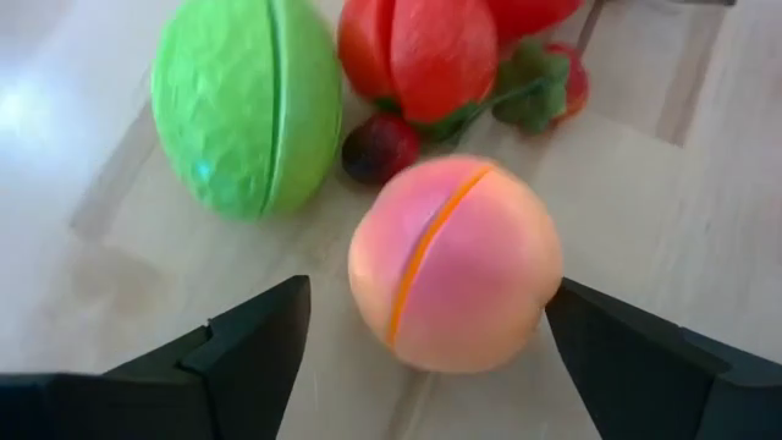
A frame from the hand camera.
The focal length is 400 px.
Describe the pink-orange peach's position with the gripper's fingertips as the reference point: three values x, y, z in m, camera axes x right, y down, z forward.
[0.003, -0.010, -0.024]
